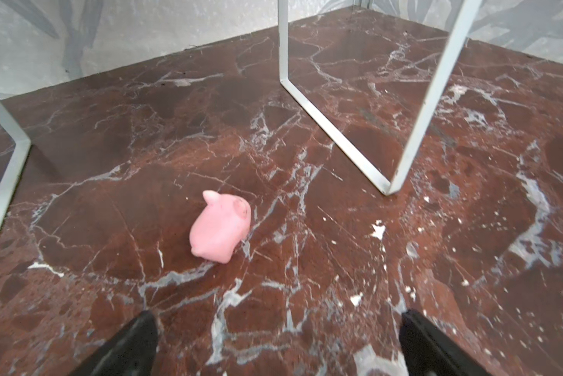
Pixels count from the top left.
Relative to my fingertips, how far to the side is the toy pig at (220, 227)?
For the fingers to line up with the toy pig at (220, 227), the hand should shift 3.4 centimeters to the left.
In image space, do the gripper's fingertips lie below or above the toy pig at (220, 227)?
The gripper's fingertips appear below the toy pig at (220, 227) in the photo.
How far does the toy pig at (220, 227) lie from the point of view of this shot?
In this image, the depth of the toy pig at (220, 227) is roughly 15.7 centimeters.
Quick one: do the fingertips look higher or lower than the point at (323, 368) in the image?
The fingertips are higher in the image.
